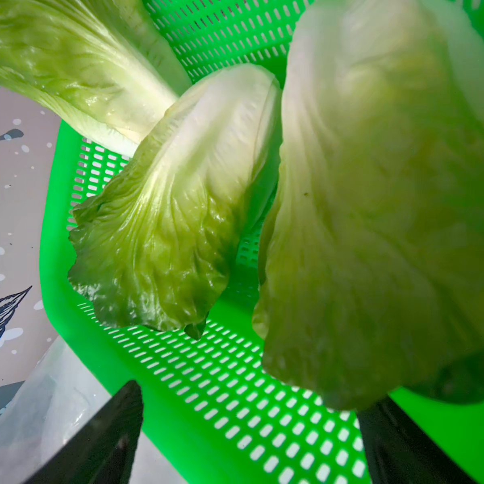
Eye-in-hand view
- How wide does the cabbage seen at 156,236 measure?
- 8.8 cm
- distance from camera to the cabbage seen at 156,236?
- 16.3 cm
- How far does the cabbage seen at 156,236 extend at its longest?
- 16.6 cm
